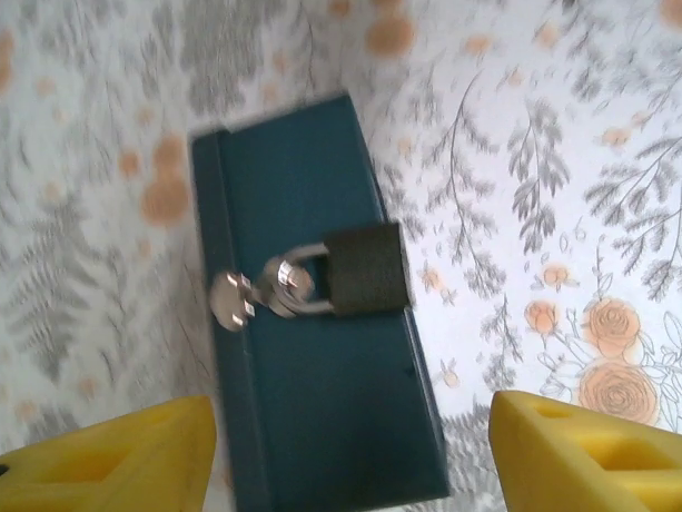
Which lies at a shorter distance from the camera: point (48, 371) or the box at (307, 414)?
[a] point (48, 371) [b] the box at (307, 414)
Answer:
[b] the box at (307, 414)
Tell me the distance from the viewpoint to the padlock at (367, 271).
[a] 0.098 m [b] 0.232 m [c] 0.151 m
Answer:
[c] 0.151 m
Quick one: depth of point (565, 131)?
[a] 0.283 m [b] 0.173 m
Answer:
[a] 0.283 m
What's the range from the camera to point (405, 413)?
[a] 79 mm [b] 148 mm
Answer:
[b] 148 mm
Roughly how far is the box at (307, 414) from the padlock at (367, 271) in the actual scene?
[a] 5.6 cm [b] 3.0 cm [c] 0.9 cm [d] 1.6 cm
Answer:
[a] 5.6 cm
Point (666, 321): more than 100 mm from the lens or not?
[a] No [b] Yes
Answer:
[b] Yes
